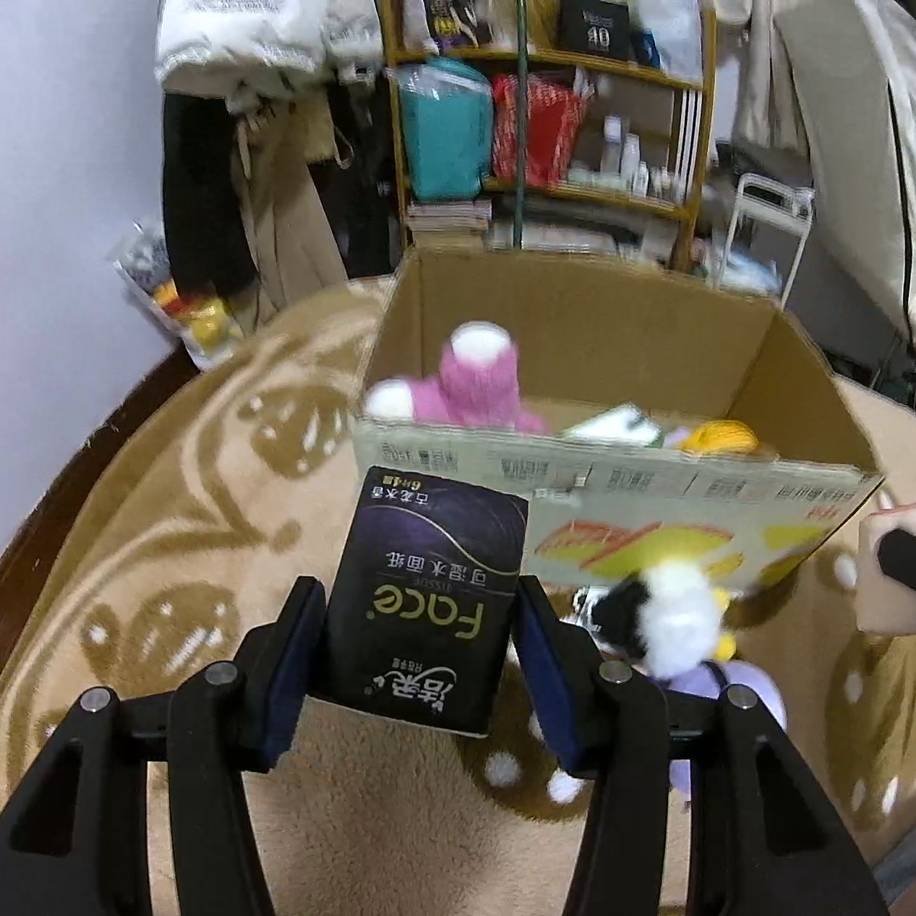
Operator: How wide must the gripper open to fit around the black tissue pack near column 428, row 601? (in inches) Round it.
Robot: About 2 in, judging by the image.
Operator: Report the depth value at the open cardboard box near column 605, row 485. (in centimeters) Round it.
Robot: It's 15 cm away.
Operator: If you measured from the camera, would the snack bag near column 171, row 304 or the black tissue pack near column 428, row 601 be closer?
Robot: Should be the black tissue pack.
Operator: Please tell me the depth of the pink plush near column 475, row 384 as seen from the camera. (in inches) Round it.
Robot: It's roughly 6 in from the lens.
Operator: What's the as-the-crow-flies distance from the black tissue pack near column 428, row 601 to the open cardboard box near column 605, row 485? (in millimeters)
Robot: It comes to 81 mm.
